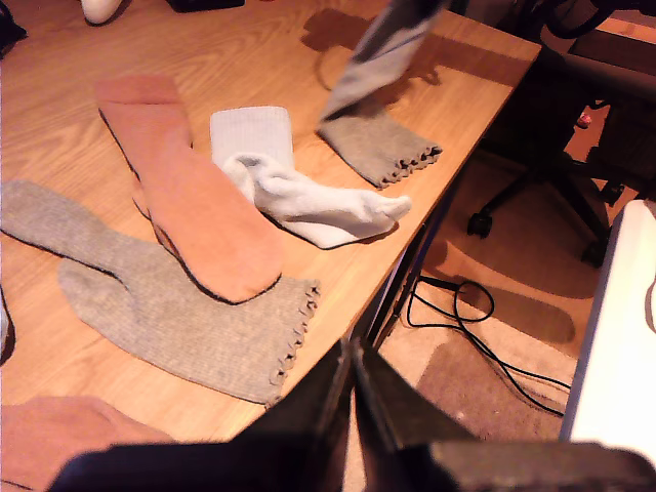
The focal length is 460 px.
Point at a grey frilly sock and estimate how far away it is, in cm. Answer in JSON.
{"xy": [165, 301], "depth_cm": 29.0}
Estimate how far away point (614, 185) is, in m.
1.692
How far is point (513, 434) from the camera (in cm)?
104.9
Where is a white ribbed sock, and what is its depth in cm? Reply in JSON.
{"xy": [298, 185], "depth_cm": 33.2}
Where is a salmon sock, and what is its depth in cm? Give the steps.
Pixel: (190, 196)
Edges: (148, 210), (213, 164)
Size in the image = sqrt((213 - 148)^2 + (210 - 164)^2) = 80 px
Physical size: about 5.5 cm
Distance = focal length * physical size / size in the image = 460 * 5.5 / 80 = 31.6 cm
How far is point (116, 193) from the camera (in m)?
0.349
